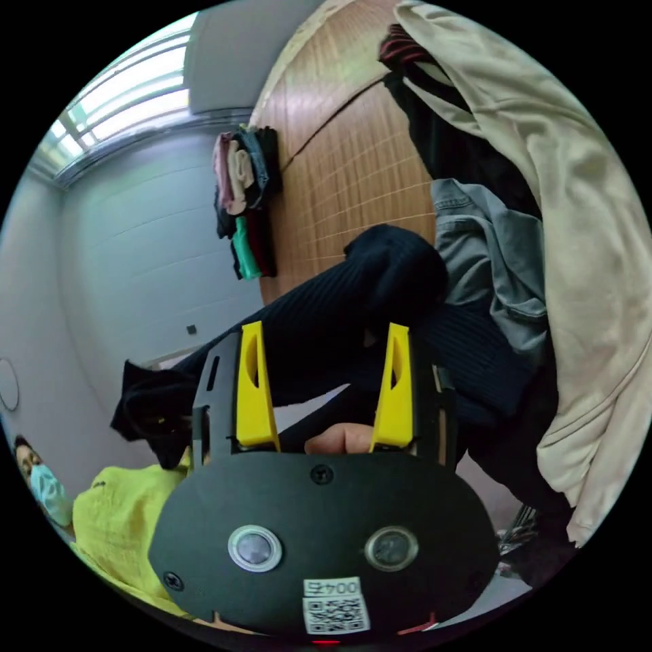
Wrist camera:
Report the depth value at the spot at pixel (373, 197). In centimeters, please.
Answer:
Looks like 29.7 cm.
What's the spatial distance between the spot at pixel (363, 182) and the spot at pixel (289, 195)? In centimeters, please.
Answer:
My estimate is 41.2 cm.
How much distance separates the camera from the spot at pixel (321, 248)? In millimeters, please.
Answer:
Roughly 508 mm from the viewpoint.
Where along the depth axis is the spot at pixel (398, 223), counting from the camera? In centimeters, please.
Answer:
Maybe 27.4 cm.
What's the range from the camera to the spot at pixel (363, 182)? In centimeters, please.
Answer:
The depth is 30.1 cm.
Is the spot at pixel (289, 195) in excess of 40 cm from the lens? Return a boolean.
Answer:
true
